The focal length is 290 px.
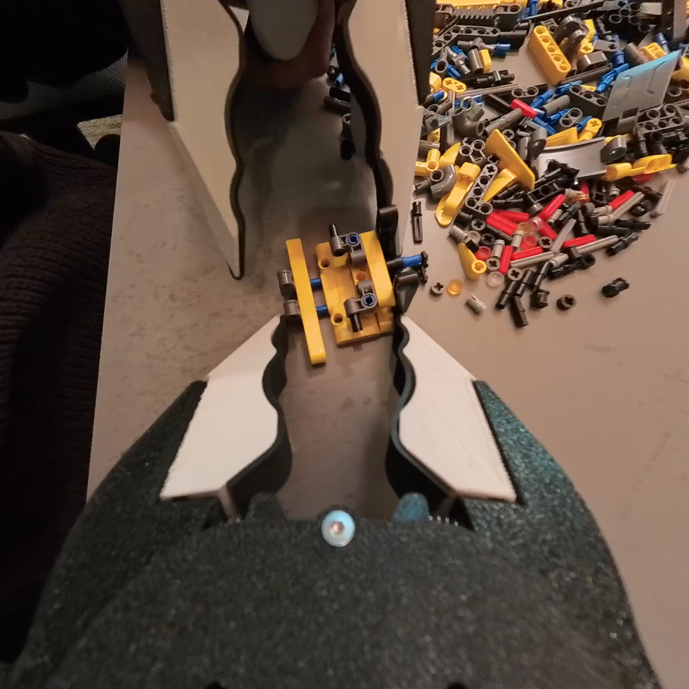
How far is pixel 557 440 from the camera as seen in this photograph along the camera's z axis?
0.456 ft

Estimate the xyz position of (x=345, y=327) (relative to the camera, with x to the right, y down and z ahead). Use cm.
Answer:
(0.0, -0.9, 14.9)

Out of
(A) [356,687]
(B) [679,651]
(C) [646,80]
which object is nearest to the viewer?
(A) [356,687]

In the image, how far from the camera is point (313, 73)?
15.8 centimetres

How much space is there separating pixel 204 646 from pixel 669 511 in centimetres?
19.2

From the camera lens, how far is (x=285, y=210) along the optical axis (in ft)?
0.569

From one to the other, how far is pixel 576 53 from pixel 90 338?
341 millimetres

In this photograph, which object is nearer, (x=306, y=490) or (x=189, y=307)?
(x=306, y=490)

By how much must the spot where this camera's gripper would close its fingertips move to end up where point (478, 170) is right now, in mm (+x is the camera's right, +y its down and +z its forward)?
(76, -84, 12)

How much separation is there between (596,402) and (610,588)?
0.124 meters

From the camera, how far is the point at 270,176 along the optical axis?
17.9 centimetres

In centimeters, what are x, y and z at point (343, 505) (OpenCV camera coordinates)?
(0.0, 7.6, 13.7)

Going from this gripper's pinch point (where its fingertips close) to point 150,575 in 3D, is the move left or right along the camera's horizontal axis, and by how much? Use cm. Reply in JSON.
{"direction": "left", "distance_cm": 3.1}

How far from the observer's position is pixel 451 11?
0.615ft

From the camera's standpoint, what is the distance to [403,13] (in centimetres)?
10.9

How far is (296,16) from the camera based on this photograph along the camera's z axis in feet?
0.425

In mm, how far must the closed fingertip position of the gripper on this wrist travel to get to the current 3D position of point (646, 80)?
208

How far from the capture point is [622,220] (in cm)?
15.6

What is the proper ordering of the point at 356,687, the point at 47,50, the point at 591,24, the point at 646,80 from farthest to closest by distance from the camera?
the point at 47,50 > the point at 591,24 > the point at 646,80 > the point at 356,687

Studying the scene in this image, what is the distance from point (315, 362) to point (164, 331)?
0.288 feet

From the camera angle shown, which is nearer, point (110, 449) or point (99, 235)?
point (110, 449)

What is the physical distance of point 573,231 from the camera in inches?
6.32

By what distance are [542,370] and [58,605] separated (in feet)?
0.589

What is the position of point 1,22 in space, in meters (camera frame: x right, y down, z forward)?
(-0.220, -0.207, 0.185)

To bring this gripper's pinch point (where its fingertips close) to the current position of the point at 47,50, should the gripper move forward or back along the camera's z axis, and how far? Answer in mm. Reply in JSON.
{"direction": "forward", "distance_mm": 54}

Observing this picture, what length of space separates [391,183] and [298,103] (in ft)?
0.374

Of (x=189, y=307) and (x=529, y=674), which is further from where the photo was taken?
(x=189, y=307)
